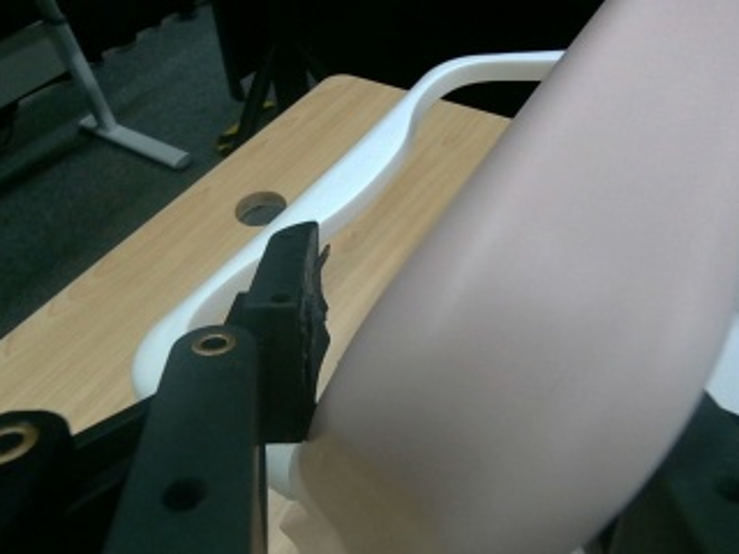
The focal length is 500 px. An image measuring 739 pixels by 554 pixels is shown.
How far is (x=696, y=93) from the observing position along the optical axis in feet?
0.260

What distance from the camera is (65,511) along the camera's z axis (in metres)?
0.059

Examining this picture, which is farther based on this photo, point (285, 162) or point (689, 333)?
point (285, 162)

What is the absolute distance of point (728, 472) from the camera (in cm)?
5.7

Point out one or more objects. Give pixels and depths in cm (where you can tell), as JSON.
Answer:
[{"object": "lid", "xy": [585, 289], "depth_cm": 6.7}, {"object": "white handle", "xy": [329, 197]}]

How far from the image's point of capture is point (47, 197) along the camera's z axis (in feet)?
4.938

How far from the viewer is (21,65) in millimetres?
1471

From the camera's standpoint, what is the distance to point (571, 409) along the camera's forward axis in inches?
2.49

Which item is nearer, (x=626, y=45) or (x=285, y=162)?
(x=626, y=45)

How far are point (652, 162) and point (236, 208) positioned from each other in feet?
1.447

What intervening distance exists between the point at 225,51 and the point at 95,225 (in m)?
0.641

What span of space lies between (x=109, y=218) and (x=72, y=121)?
0.623 meters

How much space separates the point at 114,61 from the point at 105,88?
23.7 cm

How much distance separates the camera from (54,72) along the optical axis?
5.110 feet

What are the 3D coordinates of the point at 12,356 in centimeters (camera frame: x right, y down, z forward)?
(-27.5, 6.1, 37.4)

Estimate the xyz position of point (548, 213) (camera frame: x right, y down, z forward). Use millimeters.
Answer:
(26, -9, 72)

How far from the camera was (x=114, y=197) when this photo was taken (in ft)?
4.895

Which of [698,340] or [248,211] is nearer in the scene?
[698,340]
